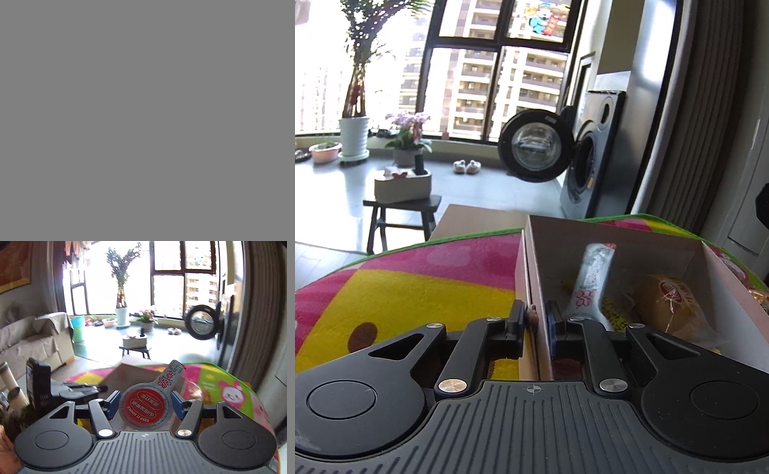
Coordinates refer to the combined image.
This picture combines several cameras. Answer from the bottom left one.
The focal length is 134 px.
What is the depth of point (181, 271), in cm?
209.6
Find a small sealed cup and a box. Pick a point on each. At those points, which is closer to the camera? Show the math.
Small sealed cup: pixel (144, 408), depth ≈ 12.0 cm
Box: pixel (128, 373), depth ≈ 39.4 cm
Compare the depths: 12.0 < 39.4
Closer: small sealed cup
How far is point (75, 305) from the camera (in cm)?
358.2
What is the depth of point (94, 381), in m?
0.428
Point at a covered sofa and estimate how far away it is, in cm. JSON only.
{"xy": [36, 341], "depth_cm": 107.7}
